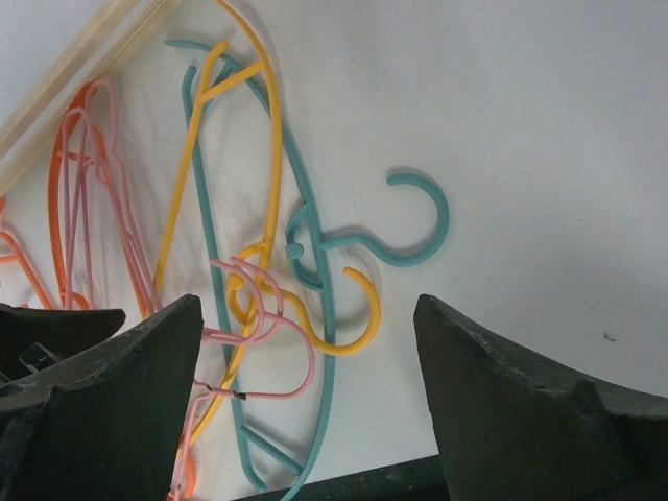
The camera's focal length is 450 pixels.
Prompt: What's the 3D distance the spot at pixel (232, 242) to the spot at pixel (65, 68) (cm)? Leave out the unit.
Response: 23.1

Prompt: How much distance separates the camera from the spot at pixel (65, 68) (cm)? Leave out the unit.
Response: 38.9

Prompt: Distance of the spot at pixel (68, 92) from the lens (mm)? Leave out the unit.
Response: 408

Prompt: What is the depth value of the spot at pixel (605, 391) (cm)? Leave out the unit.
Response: 7.4

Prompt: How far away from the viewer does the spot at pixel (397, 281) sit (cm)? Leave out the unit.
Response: 29.4

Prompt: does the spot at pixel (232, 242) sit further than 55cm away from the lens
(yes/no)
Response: No.

